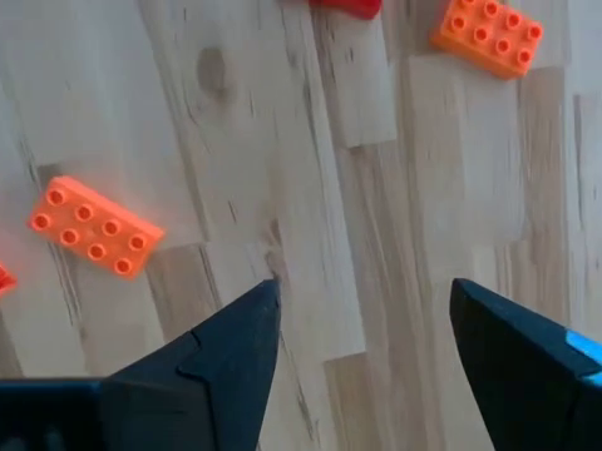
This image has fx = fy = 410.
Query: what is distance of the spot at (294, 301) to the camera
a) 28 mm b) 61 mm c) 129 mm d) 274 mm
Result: d
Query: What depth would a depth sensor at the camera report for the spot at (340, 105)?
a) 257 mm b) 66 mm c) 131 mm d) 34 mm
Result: a
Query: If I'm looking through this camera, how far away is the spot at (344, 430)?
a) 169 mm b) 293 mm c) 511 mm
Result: b
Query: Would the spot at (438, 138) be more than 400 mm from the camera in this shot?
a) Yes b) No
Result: b
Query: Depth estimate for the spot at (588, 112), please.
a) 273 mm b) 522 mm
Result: a
